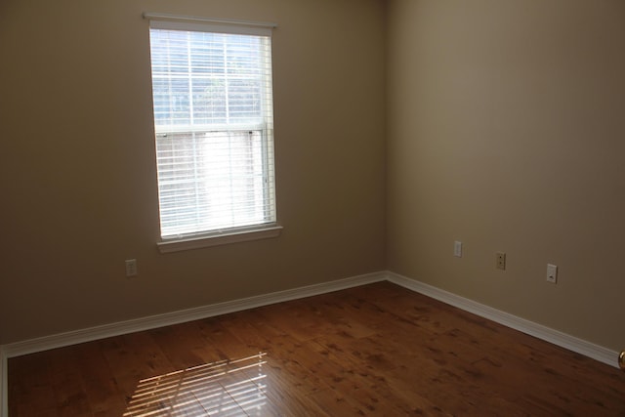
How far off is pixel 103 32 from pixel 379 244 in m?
2.61

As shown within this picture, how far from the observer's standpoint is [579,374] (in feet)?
9.51

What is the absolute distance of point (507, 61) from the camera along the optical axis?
343cm

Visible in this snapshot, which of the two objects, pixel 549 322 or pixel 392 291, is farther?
pixel 392 291

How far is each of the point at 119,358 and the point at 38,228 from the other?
913 mm

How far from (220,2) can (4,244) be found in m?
2.01

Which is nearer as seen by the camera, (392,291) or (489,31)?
(489,31)

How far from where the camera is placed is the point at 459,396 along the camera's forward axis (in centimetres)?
272

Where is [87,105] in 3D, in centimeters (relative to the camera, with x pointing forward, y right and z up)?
(336, -135, 62)

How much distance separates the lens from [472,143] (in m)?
3.74

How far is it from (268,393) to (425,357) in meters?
0.94

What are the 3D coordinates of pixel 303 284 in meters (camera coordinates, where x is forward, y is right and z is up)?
(4.29, -0.07, -0.59)

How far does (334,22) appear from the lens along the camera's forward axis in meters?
4.16

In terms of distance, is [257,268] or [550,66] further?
[257,268]

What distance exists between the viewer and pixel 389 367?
3.05 meters

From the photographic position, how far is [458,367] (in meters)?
3.03

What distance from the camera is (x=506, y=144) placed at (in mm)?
3492

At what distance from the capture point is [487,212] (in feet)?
12.1

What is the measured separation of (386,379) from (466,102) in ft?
6.30

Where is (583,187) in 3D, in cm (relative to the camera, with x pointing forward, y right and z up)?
(307, 149, 11)

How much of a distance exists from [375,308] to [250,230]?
105 centimetres
